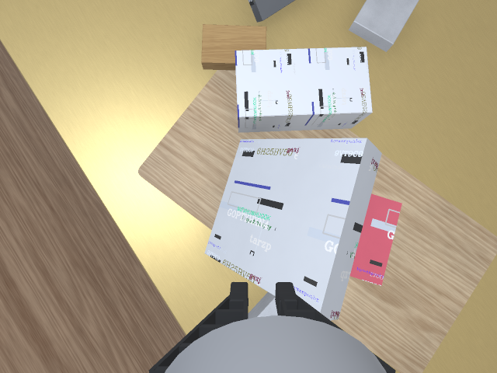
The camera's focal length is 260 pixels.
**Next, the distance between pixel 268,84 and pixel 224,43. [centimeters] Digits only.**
10.4

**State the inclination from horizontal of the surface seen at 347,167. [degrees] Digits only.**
48

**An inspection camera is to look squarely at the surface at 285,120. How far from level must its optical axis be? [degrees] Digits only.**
0

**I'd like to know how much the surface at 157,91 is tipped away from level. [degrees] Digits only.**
0

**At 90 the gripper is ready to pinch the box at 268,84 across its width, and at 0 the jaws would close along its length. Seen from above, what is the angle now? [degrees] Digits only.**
3

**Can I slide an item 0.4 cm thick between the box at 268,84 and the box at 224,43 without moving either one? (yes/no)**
yes

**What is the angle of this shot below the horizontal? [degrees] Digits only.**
85

